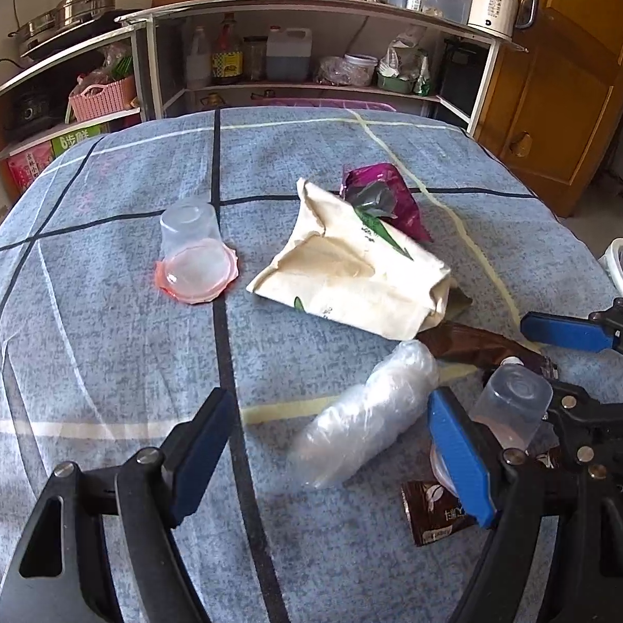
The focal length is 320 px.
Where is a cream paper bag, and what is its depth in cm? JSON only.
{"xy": [360, 273], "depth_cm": 14.5}
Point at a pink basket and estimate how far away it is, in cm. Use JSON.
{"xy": [102, 97], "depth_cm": 56.6}
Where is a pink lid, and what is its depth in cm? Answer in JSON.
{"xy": [193, 252], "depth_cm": 16.3}
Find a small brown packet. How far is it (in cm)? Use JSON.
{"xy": [432, 515], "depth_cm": 9.3}
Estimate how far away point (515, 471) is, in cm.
6.3
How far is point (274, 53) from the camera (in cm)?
81.3
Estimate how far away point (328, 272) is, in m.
0.148
